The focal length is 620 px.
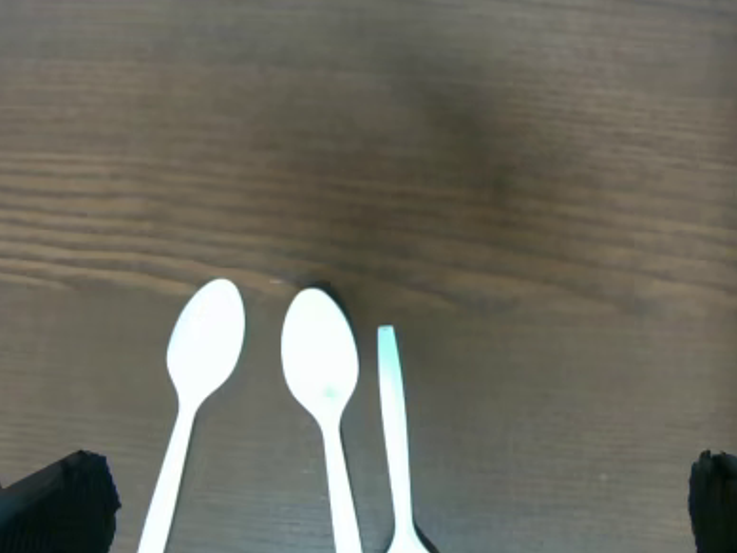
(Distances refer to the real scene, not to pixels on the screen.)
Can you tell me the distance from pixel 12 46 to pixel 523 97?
12.36 inches

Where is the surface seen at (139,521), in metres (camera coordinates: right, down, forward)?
(-0.111, 0.120, 0.306)

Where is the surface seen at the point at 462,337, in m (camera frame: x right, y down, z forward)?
(0.050, 0.032, 0.322)

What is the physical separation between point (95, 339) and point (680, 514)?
310 millimetres

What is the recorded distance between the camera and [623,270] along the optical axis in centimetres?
32.7

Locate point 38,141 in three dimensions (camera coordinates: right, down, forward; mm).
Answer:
(-192, -79, 366)

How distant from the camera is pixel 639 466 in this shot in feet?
0.98

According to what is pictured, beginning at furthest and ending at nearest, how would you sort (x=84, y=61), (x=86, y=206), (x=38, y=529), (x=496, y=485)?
(x=84, y=61) → (x=86, y=206) → (x=496, y=485) → (x=38, y=529)

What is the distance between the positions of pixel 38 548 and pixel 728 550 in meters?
0.09

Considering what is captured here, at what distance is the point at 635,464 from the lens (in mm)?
300

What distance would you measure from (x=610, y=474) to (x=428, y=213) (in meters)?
0.16

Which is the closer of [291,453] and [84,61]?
[291,453]

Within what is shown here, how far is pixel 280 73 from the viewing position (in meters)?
0.37

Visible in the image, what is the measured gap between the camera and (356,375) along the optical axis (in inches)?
12.56

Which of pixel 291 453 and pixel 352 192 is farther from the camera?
pixel 352 192

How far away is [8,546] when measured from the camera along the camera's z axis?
7.4 centimetres

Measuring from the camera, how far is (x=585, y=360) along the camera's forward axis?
0.32 m

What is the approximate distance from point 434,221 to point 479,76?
0.316ft

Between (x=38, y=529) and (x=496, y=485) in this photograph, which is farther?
(x=496, y=485)

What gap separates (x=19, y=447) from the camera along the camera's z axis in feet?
1.05

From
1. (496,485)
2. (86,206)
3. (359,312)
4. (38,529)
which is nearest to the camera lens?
(38,529)

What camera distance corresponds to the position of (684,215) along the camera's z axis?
334 millimetres

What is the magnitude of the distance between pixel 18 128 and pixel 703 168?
1.309 ft
